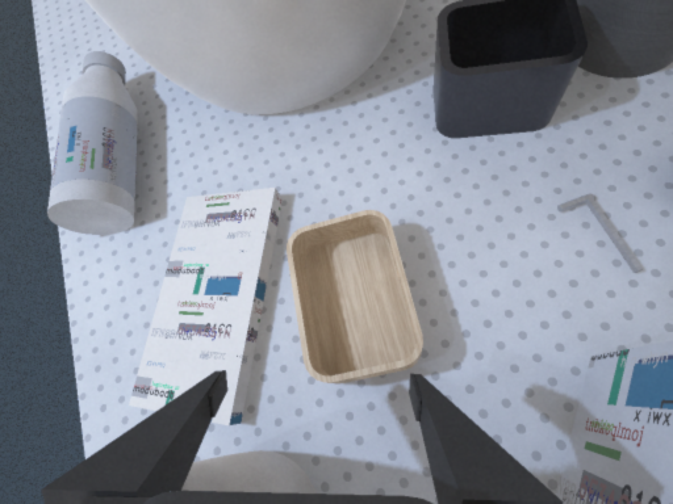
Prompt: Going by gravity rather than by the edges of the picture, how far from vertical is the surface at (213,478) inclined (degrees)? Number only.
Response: 1

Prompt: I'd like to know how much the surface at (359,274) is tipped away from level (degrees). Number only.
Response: 0

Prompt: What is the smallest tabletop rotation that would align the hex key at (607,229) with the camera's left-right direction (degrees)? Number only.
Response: 72

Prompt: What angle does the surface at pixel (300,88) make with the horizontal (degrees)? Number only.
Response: 72

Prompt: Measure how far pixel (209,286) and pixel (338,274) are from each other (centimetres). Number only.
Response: 8.3

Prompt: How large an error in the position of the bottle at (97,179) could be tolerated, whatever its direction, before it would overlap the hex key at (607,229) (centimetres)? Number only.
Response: 27.5

